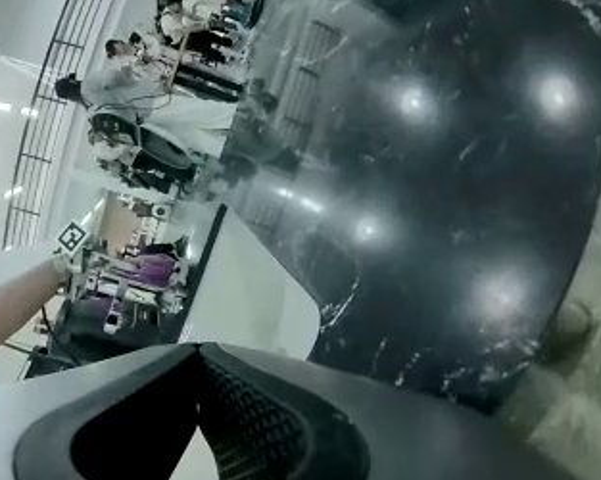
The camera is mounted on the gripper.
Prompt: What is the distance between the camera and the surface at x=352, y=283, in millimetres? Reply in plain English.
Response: The z-distance from the camera to the surface at x=352, y=283 is 163 millimetres.

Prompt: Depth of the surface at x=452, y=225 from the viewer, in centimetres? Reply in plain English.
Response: The distance from the camera to the surface at x=452, y=225 is 12.1 centimetres.

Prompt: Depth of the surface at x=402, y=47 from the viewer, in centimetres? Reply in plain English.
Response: In camera coordinates, the surface at x=402, y=47 has a depth of 15.8 centimetres.

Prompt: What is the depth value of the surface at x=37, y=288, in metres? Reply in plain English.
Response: The surface at x=37, y=288 is at a depth of 0.412 metres.

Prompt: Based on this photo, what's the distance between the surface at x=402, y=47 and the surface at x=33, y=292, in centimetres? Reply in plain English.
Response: The segment joining the surface at x=402, y=47 and the surface at x=33, y=292 has a length of 65.9 centimetres.

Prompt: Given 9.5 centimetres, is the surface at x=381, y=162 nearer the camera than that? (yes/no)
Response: No

